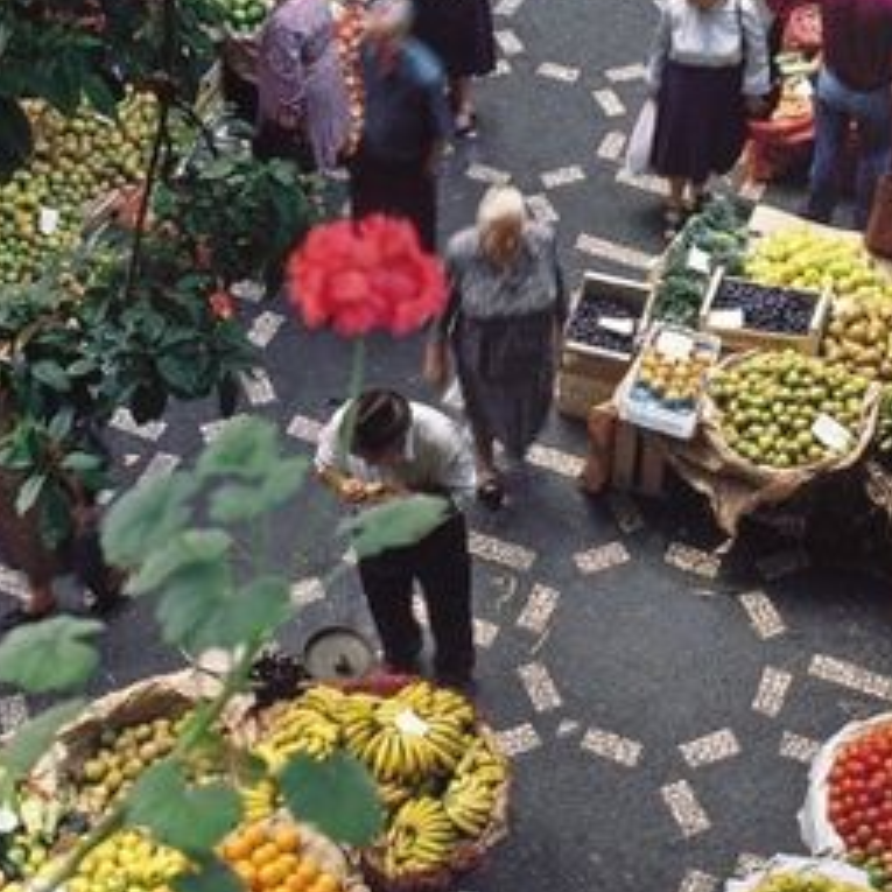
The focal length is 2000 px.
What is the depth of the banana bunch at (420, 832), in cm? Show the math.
Endpoints: (416, 796), (416, 877)
True span: about 23.9 cm
Span in the image = 877 - 796 = 81 px
Distance = focal length * true span / span in the image = 2000 * 23.9 / 81 = 590.1 cm
